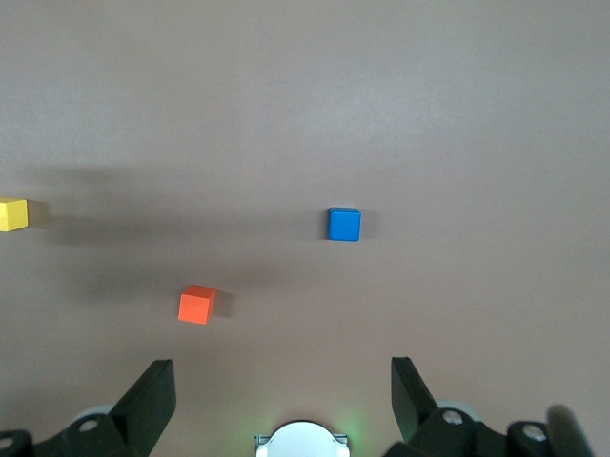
Operator: Tell me how wide the blue block is. In cm, please.
Robot: ~5.3 centimeters.
Operator: Please tell me the depth of the blue block as seen from the camera. In cm, please.
Robot: ~60.9 centimeters.
Operator: how far apart the orange-red cube located at [196, 305] and the blue block located at [343, 225]
In cm, please.
Robot: ~29.0 centimeters.
Operator: Tell me how far into the scene the orange-red cube sits, measured from the camera. In cm, please.
Robot: ~64.1 centimeters.
